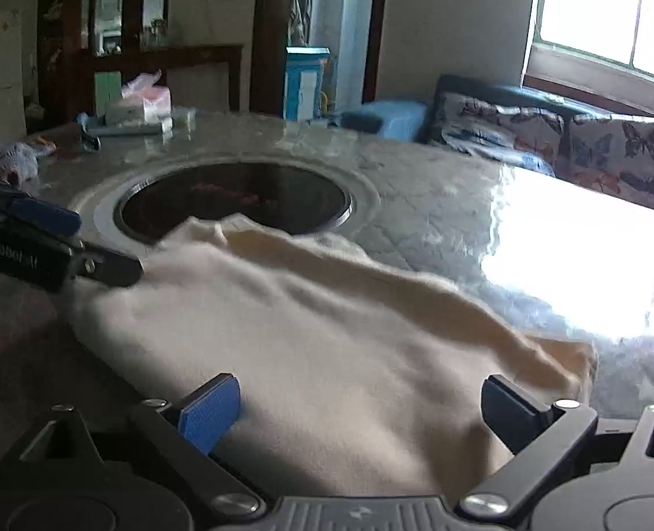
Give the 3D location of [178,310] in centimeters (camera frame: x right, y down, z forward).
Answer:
(-7.7, 2.3, 20.7)

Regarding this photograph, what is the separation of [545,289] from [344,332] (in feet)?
0.554

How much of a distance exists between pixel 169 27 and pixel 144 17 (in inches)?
19.12

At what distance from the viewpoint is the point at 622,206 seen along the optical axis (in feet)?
1.576

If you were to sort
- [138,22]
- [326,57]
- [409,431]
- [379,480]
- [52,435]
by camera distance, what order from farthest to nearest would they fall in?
[326,57], [138,22], [409,431], [379,480], [52,435]

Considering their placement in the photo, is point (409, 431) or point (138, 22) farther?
point (138, 22)

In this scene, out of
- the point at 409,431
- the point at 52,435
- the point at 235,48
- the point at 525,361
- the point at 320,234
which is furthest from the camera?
the point at 235,48

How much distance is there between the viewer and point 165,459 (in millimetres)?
66

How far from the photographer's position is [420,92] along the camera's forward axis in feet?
6.816

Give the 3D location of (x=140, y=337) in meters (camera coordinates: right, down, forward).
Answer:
(-0.088, 0.033, 0.182)

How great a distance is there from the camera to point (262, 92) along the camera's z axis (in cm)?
261.6

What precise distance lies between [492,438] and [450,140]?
1729 mm

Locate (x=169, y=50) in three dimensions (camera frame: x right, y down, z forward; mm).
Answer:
(-1059, -1403, 2380)

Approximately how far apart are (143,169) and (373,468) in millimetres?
457

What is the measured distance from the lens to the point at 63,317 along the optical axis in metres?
0.225

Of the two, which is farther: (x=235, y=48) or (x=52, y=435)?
(x=235, y=48)

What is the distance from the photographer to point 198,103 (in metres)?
2.628

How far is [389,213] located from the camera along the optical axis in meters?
0.386

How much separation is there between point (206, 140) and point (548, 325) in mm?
525

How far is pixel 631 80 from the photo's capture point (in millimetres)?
1927

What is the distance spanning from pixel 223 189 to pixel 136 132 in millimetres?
321

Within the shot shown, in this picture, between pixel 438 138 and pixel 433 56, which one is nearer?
pixel 438 138

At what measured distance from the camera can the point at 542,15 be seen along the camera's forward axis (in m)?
2.131
